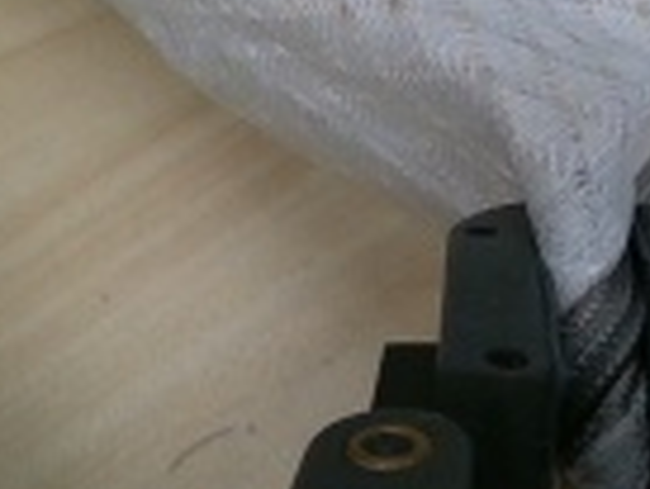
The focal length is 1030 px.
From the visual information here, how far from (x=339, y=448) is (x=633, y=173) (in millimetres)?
50

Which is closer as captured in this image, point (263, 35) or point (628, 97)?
point (628, 97)

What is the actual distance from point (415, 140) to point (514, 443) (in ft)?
0.164

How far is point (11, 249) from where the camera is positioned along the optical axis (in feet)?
0.505

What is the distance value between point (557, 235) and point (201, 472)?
0.203 ft

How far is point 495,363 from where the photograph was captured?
0.262ft

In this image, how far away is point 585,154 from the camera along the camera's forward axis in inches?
3.99

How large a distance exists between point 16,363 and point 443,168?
0.067 metres

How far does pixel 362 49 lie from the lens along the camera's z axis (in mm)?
117

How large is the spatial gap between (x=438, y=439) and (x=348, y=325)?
0.072 m

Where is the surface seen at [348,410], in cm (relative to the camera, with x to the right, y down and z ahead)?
(0.4, 2.2, 13.8)

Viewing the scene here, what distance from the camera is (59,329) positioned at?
0.485 ft

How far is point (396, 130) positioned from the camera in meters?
0.119

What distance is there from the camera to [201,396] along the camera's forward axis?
0.142 metres

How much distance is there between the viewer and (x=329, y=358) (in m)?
0.142

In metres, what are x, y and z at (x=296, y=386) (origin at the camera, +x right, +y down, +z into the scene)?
(-0.003, 0.019, 0.140)

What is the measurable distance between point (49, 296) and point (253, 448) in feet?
0.120

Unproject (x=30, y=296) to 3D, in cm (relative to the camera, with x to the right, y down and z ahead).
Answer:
(-3.9, 0.7, 15.1)

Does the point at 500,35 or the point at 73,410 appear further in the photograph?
the point at 73,410

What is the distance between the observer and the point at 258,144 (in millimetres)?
158

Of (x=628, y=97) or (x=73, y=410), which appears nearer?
(x=628, y=97)
